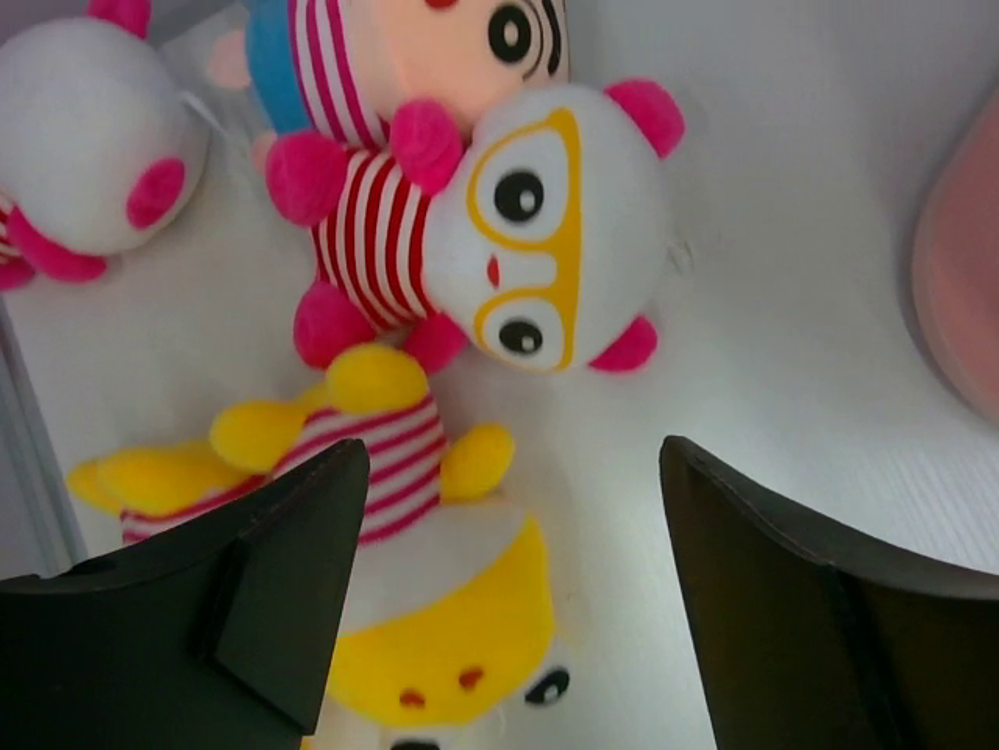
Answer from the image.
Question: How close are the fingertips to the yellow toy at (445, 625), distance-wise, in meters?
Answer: 0.132

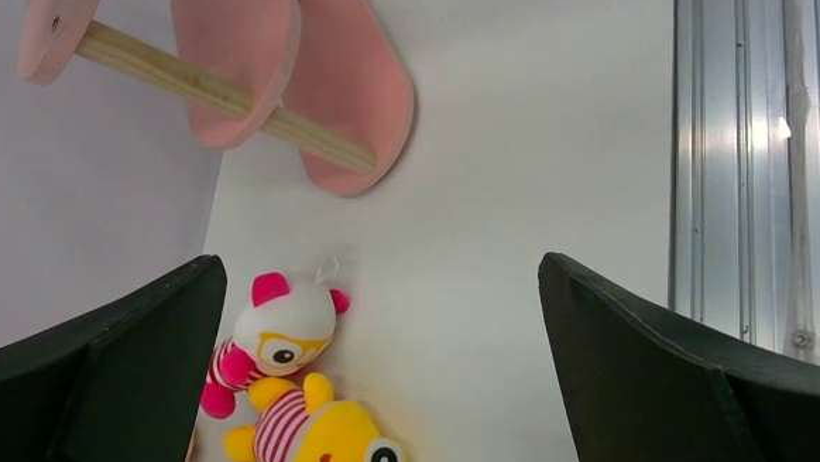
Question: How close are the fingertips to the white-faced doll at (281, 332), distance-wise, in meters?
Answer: 0.425

